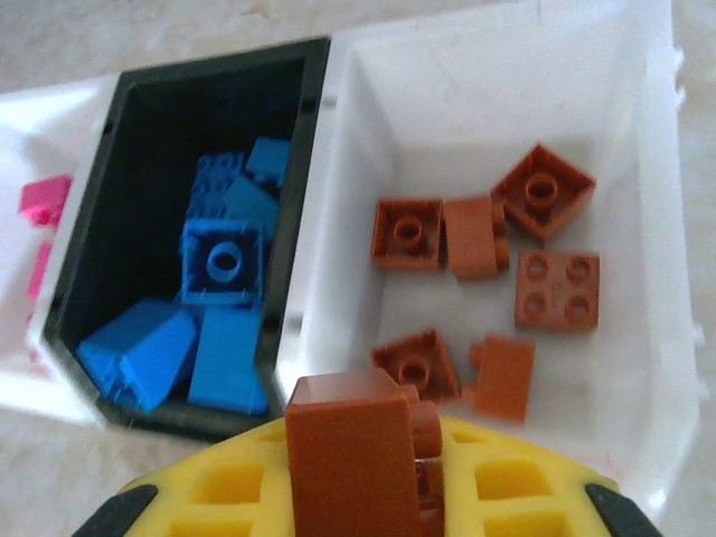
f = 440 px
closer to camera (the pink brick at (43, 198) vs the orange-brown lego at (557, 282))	The orange-brown lego.
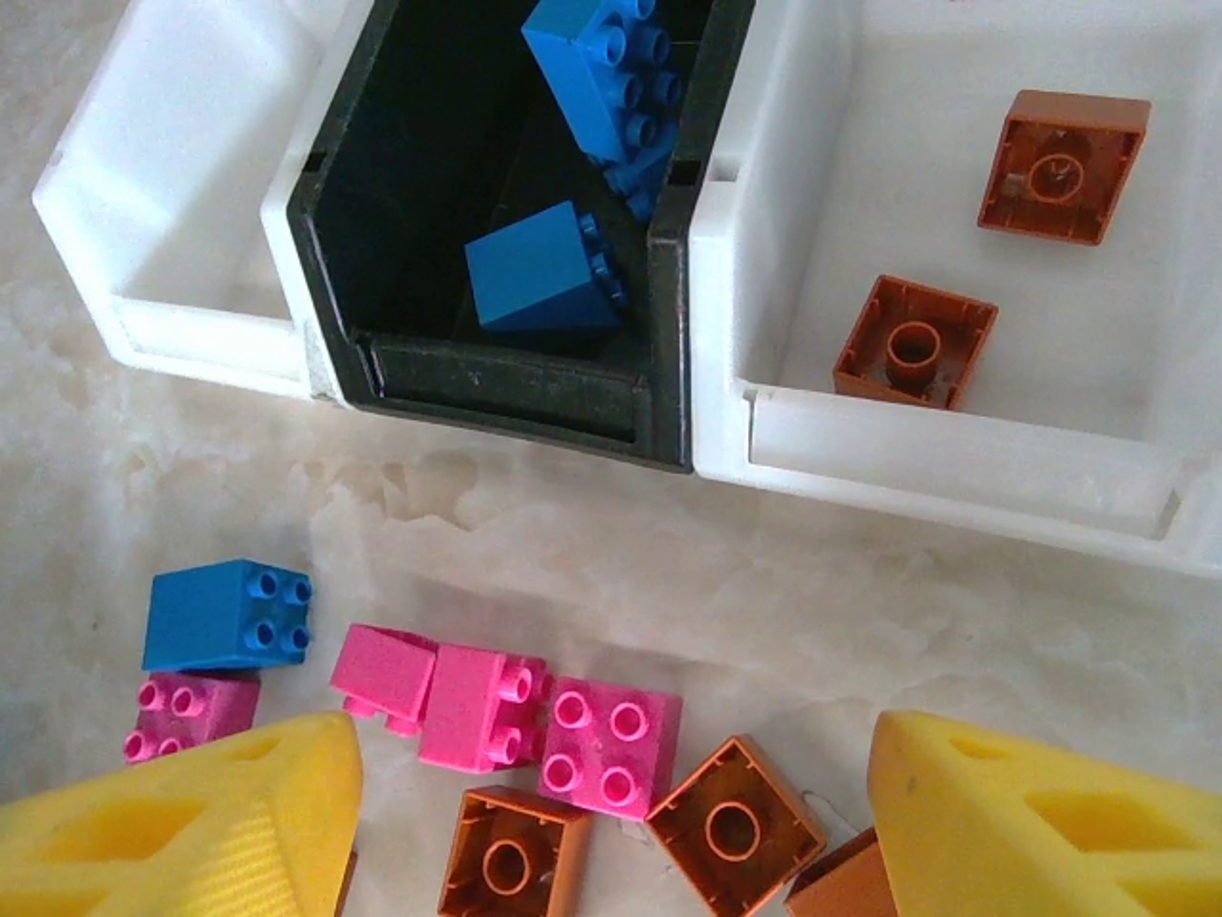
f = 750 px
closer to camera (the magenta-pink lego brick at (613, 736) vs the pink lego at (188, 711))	The magenta-pink lego brick.
